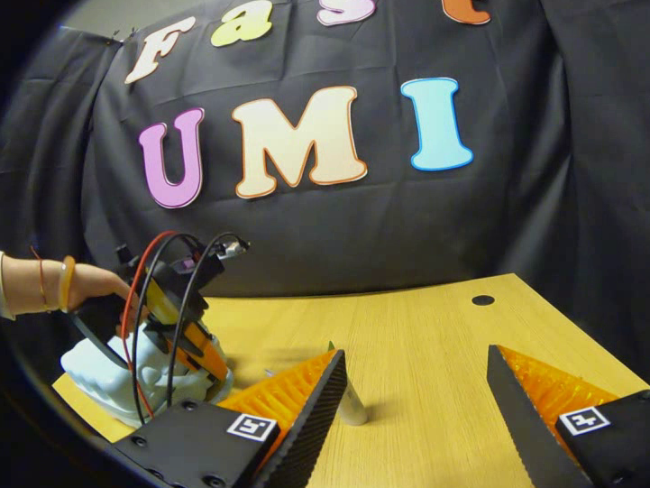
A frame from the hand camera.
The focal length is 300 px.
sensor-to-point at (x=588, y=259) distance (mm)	616
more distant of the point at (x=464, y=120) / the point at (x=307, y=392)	point at (x=464, y=120)
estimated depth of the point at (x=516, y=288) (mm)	641
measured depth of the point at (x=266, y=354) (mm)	593
